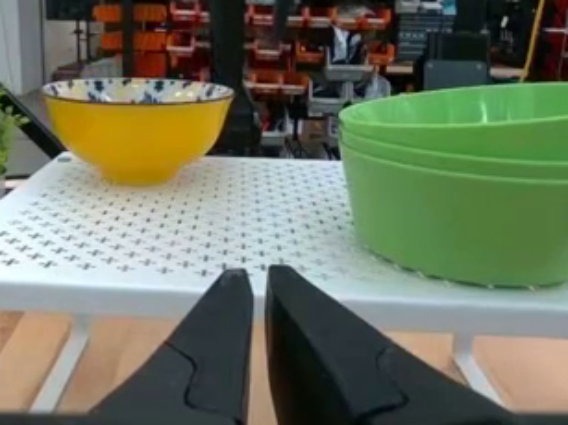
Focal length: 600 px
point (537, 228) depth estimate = 9.3 inches
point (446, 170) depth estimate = 9.0 inches
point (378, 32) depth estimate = 101.3 inches
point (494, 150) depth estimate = 8.8 inches
